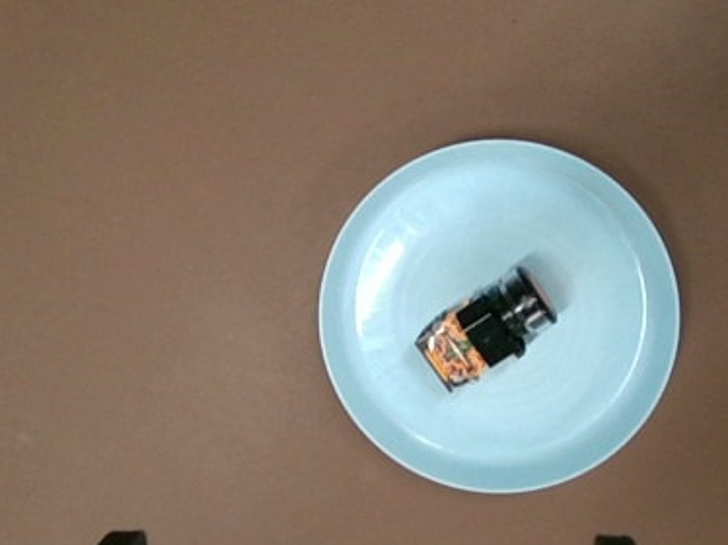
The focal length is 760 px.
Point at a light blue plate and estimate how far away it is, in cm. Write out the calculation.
Position in the image: (466, 213)
Edges: (320, 316), (678, 316)
Size in pixels = 678 - 320 = 358 px
Physical size ≈ 18.5 cm
Depth = focal length × physical size / size in pixels = 760 × 18.5 / 358 = 39.3 cm
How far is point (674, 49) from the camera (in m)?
0.376
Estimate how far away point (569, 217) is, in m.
0.387
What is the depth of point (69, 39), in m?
0.408
